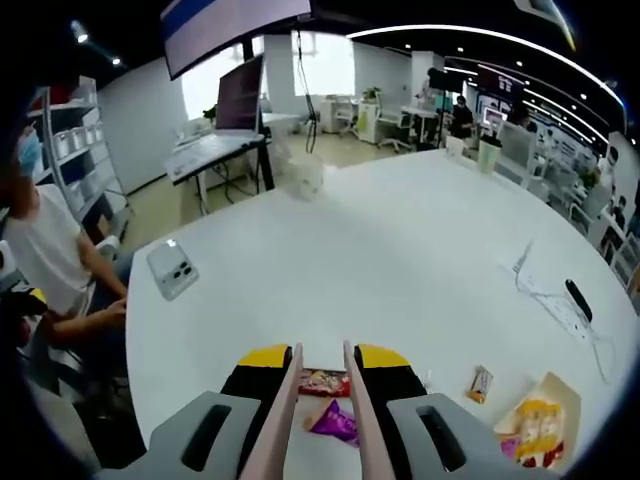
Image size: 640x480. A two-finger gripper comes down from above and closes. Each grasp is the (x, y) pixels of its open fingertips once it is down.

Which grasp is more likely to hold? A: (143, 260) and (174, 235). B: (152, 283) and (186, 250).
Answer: B

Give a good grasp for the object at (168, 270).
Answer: [[151, 280], [188, 251]]

